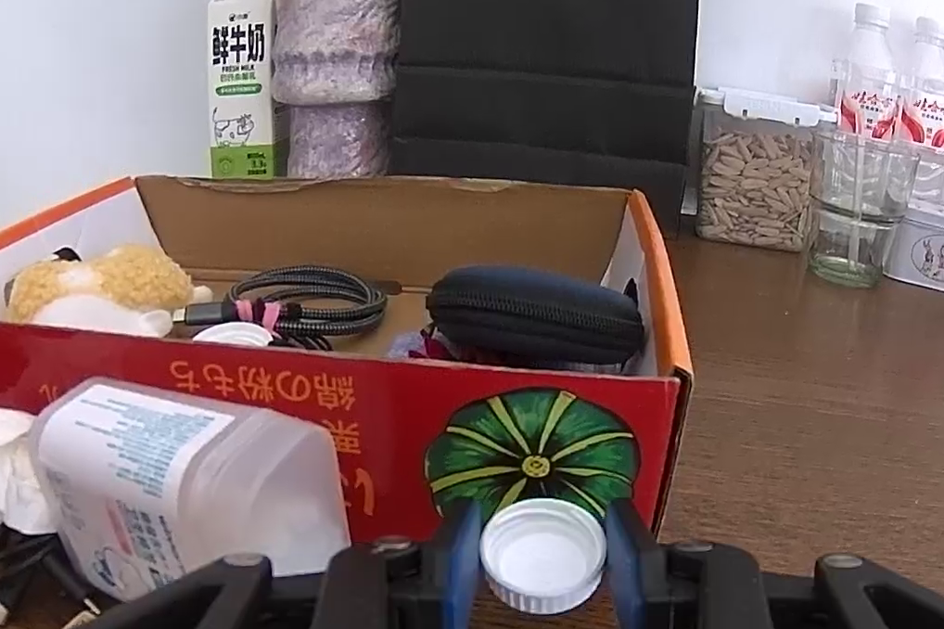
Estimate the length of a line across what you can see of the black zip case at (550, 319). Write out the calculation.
Actual span ≈ 7.5 cm
Edge pixels: (426, 306), (644, 330)
Span in pixels = √((644 − 426)² + (330 − 306)²) = 219 px
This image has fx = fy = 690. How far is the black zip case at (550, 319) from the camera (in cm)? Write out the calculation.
Depth = focal length × actual span ÷ span in pixels = 690 × 7.5 ÷ 219 = 23.6 cm
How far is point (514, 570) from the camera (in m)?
0.124
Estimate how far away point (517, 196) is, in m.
0.388
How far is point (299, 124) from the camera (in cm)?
61.2
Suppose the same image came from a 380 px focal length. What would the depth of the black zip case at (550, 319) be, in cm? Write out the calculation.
Depth = focal length × actual span ÷ span in pixels = 380 × 7.5 ÷ 219 = 13.0 cm
